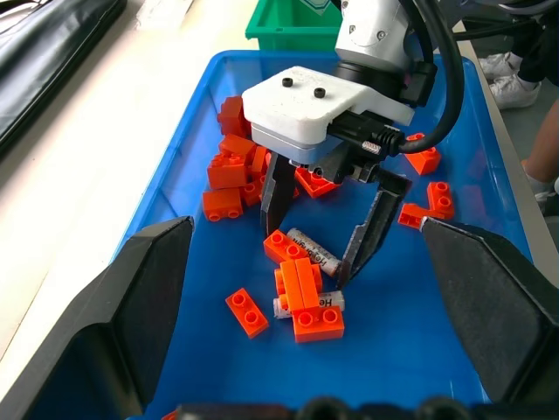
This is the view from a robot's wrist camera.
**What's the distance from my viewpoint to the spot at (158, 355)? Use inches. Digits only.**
2.9

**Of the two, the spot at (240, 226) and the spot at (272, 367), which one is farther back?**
spot at (240, 226)

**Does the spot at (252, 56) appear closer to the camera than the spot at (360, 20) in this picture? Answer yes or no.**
no

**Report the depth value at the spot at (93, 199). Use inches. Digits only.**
11.8

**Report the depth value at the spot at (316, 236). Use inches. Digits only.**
10.3

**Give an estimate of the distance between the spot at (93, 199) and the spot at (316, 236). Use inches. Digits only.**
7.7

